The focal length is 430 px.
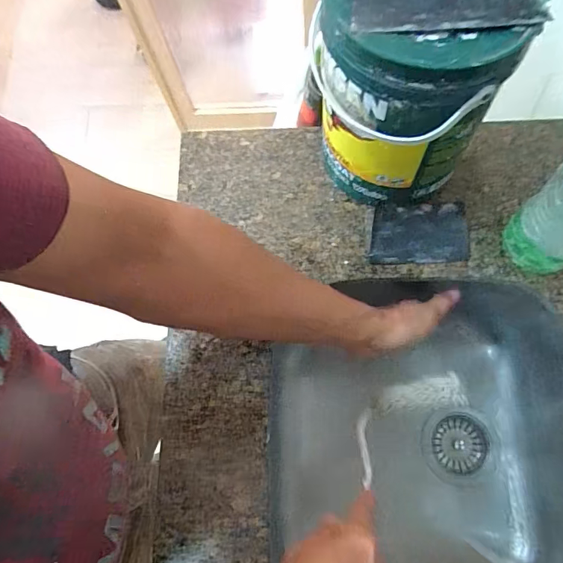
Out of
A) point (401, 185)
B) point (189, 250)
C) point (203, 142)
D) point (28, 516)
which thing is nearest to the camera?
point (28, 516)

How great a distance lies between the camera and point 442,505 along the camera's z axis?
571 mm

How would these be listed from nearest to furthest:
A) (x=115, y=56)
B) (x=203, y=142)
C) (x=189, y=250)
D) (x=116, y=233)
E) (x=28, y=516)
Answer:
(x=28, y=516)
(x=116, y=233)
(x=189, y=250)
(x=203, y=142)
(x=115, y=56)

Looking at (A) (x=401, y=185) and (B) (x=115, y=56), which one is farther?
(B) (x=115, y=56)

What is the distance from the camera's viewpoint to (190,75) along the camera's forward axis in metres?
1.76

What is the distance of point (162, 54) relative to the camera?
119.5 centimetres

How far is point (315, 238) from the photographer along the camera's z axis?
1.619 ft

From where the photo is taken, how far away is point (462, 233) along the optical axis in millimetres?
472

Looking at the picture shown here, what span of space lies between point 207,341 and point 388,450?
31.5 centimetres

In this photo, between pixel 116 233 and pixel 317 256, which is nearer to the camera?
pixel 116 233

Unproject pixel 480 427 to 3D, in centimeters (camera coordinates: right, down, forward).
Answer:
(29.7, 21.9, 61.6)

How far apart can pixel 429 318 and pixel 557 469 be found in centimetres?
24.7

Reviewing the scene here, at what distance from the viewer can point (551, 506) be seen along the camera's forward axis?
1.557 ft

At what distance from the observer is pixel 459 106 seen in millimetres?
328

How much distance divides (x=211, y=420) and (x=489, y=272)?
34.0cm

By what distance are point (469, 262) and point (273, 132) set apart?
0.941 ft

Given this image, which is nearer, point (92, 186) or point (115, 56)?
point (92, 186)

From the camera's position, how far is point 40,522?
0.888 feet

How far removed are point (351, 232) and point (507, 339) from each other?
0.962 feet

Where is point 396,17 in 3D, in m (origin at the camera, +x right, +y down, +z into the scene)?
(0.085, -0.194, 0.314)

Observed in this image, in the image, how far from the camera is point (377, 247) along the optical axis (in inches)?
18.89

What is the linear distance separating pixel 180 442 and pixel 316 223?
10.97 inches

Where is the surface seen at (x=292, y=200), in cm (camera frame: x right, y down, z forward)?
(1.4, -9.7, 51.1)
